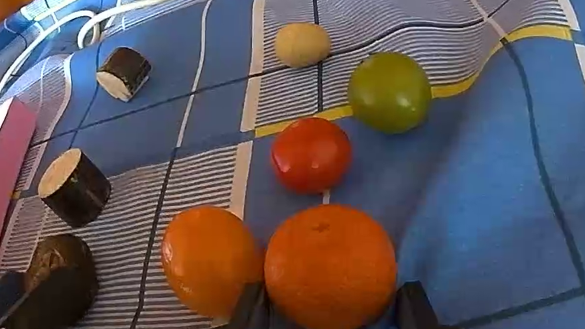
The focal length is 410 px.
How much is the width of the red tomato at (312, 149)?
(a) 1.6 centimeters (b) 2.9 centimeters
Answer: (b)
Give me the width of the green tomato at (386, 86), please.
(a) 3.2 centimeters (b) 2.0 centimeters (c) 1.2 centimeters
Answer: (a)
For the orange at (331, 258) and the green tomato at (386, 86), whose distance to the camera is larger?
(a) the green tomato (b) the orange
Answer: (a)
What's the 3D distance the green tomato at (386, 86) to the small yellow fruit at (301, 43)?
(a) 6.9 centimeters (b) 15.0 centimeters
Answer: (a)
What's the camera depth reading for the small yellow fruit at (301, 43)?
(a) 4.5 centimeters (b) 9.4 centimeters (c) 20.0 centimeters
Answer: (c)
